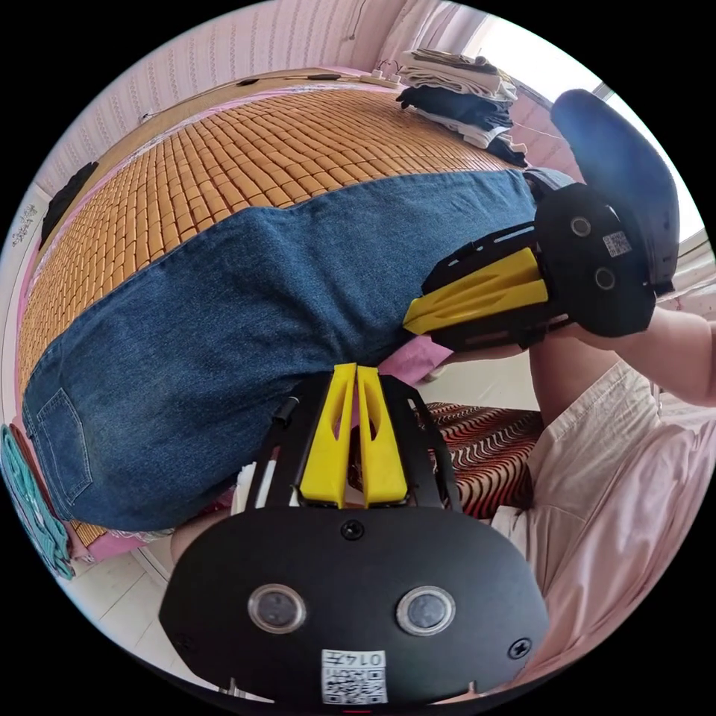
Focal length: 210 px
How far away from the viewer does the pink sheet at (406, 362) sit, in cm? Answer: 26 centimetres.
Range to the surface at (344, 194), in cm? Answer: Around 25 centimetres.
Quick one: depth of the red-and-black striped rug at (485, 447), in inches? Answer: The depth is 12 inches.
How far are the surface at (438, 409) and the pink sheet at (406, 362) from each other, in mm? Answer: Roughly 464 millimetres in a straight line.
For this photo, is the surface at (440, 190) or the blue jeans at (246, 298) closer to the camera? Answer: The blue jeans at (246, 298), I think.
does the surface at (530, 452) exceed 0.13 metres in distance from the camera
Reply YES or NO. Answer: YES.
